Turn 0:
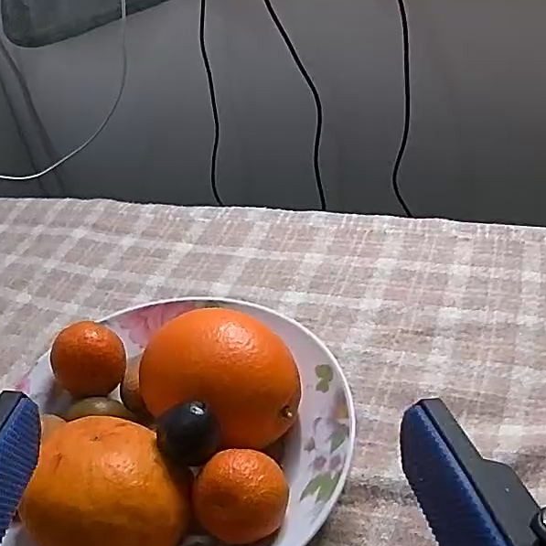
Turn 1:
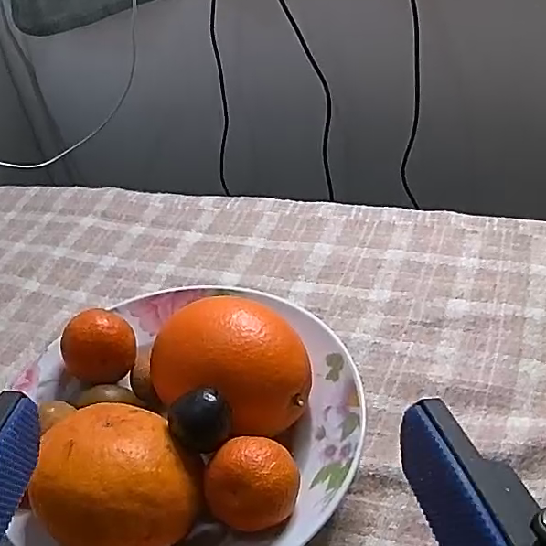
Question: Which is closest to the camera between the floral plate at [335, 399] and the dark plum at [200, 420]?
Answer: dark plum

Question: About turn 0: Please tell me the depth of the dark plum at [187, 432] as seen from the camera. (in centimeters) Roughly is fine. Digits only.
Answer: 21

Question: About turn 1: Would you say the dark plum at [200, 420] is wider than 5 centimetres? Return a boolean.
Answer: false

